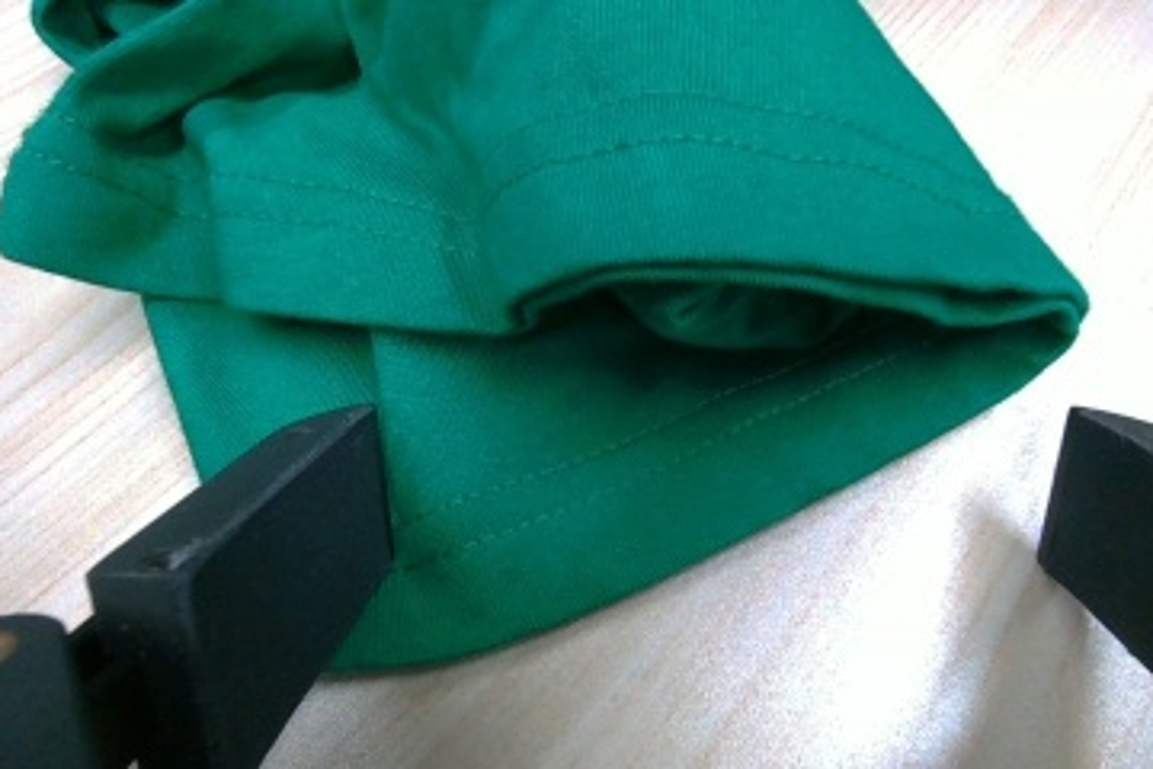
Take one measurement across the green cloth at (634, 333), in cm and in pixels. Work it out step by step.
Physical size ≈ 12.7 cm
Edges: (155, 333), (1074, 333)
Apparent size = 1074 - 155 = 919 px
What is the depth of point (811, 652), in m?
0.091
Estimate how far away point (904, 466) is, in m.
0.104
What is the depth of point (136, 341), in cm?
11.4
